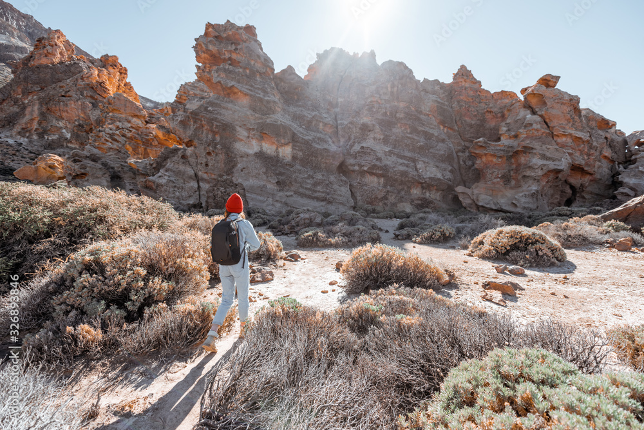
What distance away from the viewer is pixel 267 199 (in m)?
17.2

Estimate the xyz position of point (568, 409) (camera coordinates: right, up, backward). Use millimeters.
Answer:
(1288, -1013, -1208)

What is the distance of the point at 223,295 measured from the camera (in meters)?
2.95

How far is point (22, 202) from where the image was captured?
463 centimetres

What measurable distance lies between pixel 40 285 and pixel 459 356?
17.3 ft

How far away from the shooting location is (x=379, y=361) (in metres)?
2.16

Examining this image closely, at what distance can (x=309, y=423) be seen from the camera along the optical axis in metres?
1.58

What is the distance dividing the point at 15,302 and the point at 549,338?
608cm

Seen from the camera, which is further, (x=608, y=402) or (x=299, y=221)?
(x=299, y=221)

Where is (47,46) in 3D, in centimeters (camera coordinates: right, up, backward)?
(-2662, 1639, -2245)

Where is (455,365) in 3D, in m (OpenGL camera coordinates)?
(1.15, -1.29, -1.99)

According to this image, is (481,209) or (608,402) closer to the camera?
(608,402)

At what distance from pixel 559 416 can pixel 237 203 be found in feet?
10.7

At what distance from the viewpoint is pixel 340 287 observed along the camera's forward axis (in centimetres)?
486

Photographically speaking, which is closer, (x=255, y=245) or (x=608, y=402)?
(x=608, y=402)

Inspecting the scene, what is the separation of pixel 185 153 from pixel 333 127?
1278cm

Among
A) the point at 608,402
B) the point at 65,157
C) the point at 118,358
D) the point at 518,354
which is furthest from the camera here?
the point at 65,157

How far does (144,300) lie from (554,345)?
15.4 ft

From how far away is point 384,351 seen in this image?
2.35 metres

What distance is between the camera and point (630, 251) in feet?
22.7

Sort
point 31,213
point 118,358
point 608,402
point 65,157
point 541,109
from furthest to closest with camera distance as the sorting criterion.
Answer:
point 541,109
point 65,157
point 31,213
point 118,358
point 608,402

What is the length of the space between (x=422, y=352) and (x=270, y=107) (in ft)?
65.1

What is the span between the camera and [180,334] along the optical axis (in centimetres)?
275
